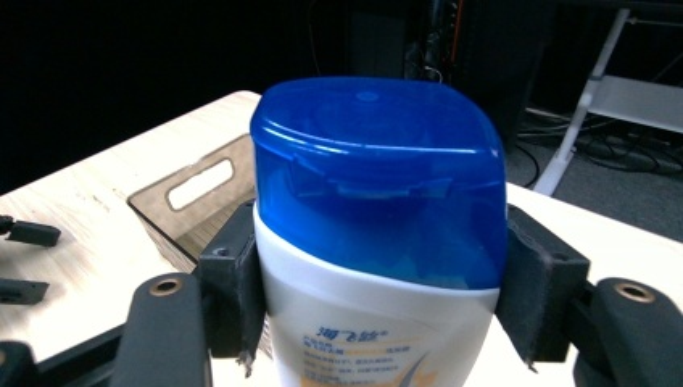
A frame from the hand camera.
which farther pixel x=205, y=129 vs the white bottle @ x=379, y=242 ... pixel x=205, y=129
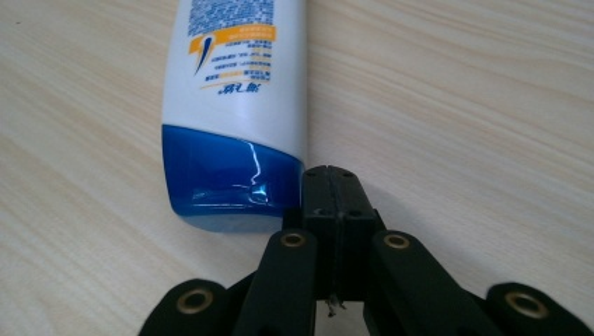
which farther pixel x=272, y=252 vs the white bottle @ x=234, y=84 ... the white bottle @ x=234, y=84
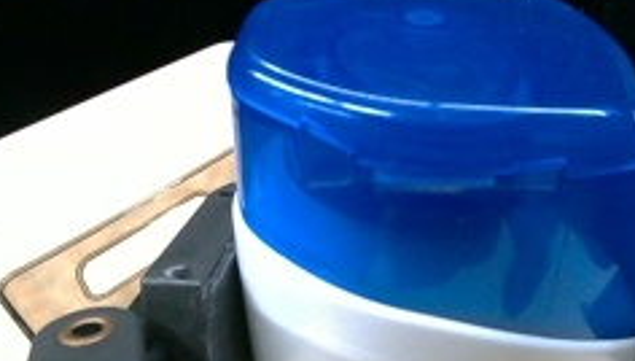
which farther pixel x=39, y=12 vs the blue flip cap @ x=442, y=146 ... pixel x=39, y=12
